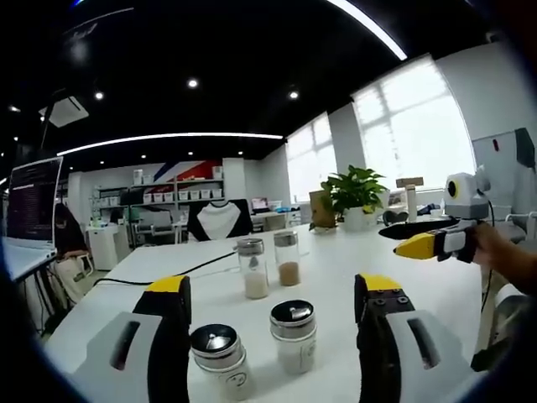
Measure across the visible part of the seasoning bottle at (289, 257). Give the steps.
Actual size ≈ 5.2 cm
Opposite edges: (276, 259), (299, 257)
Size in pixels = √((299 − 276)² + (259 − 257)²) = 23 px
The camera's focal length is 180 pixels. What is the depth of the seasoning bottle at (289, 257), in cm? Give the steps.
Depth = focal length × actual size ÷ size in pixels = 180 × 5.2 ÷ 23 = 40.7 cm
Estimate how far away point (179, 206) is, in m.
4.469
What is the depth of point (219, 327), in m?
0.119
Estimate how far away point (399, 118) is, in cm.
180.7
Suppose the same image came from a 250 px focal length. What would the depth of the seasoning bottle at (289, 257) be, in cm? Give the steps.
Depth = focal length × actual size ÷ size in pixels = 250 × 5.2 ÷ 23 = 56.5 cm
